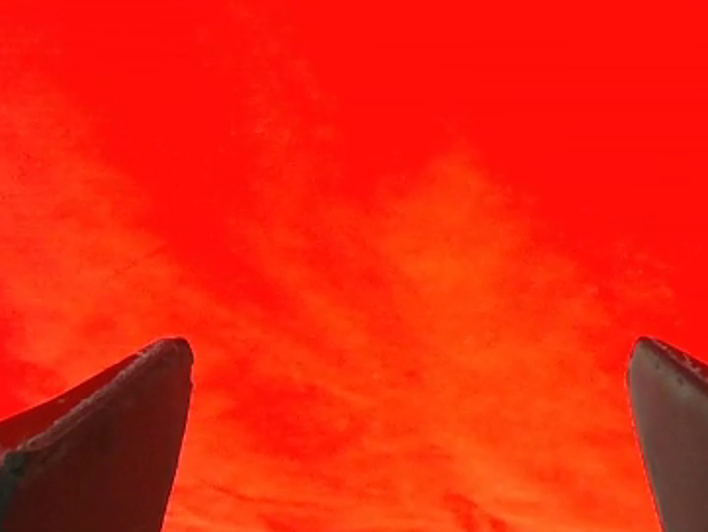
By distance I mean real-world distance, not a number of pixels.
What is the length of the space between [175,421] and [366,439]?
17.4cm

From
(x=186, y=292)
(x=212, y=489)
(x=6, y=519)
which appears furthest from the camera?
(x=212, y=489)

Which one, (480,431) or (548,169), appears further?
(480,431)

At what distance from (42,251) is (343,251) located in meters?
0.15

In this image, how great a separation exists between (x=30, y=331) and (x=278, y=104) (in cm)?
20.0

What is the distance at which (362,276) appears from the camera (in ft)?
0.88

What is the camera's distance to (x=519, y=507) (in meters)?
0.29

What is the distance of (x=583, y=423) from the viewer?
255mm

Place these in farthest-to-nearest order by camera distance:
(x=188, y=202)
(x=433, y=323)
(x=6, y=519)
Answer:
(x=188, y=202) → (x=433, y=323) → (x=6, y=519)

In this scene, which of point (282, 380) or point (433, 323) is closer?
point (433, 323)

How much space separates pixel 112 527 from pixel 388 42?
0.15 m

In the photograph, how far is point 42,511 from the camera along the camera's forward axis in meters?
0.09

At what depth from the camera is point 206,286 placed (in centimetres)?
30.5

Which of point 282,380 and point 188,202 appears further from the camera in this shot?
point 282,380

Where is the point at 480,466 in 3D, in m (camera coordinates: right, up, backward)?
(0.048, -0.076, -0.288)

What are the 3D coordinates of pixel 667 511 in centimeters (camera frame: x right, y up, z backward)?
(5.3, -4.1, -12.4)

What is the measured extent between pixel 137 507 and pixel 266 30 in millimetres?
157

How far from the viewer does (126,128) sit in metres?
0.28

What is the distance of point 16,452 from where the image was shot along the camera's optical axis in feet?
0.30

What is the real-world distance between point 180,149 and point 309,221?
0.176 feet

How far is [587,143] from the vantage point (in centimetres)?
20.7

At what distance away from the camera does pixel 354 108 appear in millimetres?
235

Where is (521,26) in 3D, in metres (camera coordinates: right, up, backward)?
(0.045, 0.064, -0.200)
